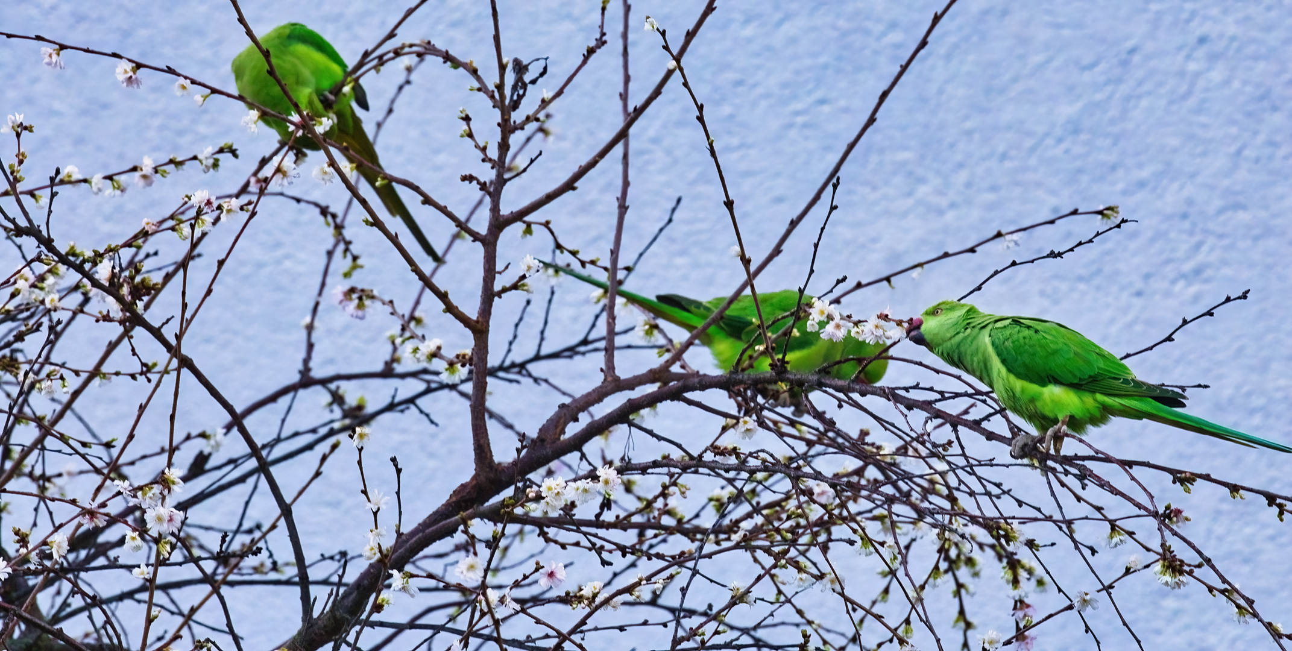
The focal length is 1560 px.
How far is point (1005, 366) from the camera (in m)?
1.547
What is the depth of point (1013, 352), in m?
1.536
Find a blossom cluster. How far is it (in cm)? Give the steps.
Location: (849, 324)
Edges: (808, 317), (901, 336)
Apparent size = √((901 − 808)² + (336 − 317)²) = 95 px
True size ≈ 8.5 cm
Depth = focal length × true size ÷ apparent size = 1560 × 8.5 ÷ 95 = 139.6 cm
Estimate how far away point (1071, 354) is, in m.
1.492
